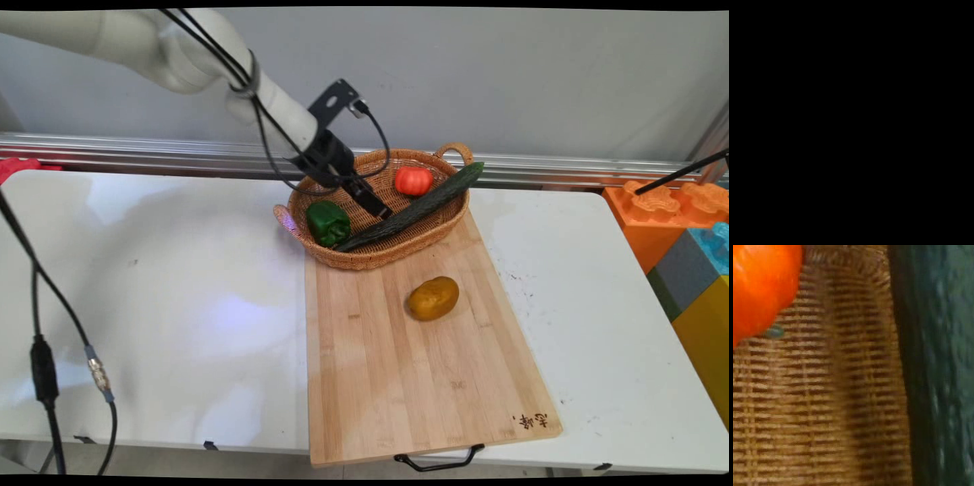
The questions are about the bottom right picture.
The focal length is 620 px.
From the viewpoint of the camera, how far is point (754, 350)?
1.008ft

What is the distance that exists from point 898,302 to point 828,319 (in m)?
0.084

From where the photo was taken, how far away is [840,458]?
287 mm

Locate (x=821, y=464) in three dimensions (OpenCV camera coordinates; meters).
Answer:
(-0.015, 0.046, 0.286)

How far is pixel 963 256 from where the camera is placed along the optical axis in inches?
9.19

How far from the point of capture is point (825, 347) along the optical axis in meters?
0.313

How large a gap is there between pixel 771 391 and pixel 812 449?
1.40 inches

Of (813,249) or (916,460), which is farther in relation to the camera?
(813,249)

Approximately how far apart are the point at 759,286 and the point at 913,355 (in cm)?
7.3

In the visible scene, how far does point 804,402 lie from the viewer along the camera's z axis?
298 millimetres

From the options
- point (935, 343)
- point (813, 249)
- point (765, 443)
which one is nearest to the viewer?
point (935, 343)

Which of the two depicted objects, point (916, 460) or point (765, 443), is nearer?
point (916, 460)

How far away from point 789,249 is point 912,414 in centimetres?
9.2

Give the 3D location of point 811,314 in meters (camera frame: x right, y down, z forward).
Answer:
(-0.021, -0.026, 0.322)

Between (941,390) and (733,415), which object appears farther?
(733,415)

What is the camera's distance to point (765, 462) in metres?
0.283

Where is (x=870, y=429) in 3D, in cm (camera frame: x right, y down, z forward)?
(0.8, 3.1, 29.5)

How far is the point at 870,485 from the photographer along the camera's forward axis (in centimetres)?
28.4

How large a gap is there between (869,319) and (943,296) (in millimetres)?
95

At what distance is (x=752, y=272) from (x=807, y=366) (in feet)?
0.211

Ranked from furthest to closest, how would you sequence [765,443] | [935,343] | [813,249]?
[813,249]
[765,443]
[935,343]

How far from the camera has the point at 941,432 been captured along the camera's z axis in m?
0.233

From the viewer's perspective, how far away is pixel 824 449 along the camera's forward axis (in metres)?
0.288
